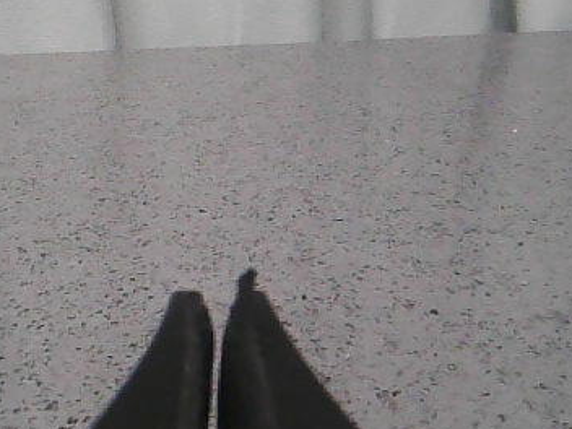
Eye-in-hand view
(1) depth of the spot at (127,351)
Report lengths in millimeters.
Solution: The camera is 270 millimeters from the spot at (127,351).
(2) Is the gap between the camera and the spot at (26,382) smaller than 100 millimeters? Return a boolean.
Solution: False
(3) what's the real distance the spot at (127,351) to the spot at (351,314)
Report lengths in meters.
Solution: Around 0.079 meters.
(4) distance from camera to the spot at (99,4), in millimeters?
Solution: Approximately 577 millimeters.
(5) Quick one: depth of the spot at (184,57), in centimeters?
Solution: That's 56.7 centimeters.
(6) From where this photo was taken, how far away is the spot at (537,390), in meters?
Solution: That's 0.259 meters.
